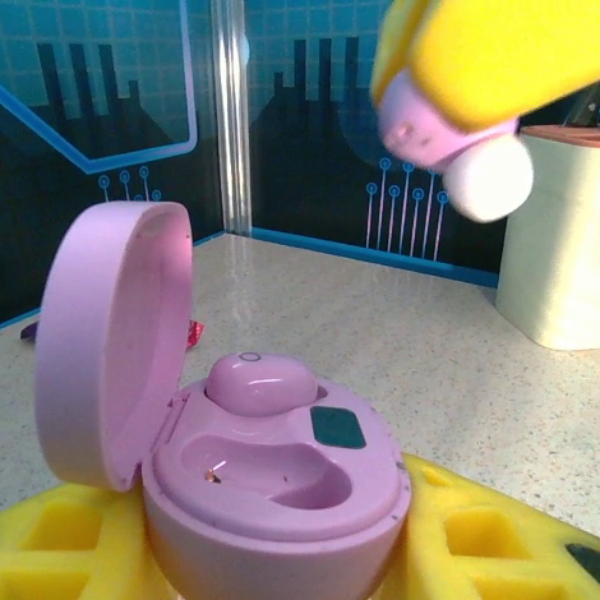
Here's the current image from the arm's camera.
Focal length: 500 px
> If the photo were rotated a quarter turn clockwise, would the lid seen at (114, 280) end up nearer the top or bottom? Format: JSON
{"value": "top"}
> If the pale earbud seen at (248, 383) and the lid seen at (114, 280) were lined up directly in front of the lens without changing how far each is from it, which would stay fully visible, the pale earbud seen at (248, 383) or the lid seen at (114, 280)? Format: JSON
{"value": "the lid"}
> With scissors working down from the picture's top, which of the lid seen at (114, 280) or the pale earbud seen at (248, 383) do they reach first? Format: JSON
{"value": "the lid"}
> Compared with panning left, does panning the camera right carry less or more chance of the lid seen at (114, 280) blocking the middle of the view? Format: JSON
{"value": "less"}
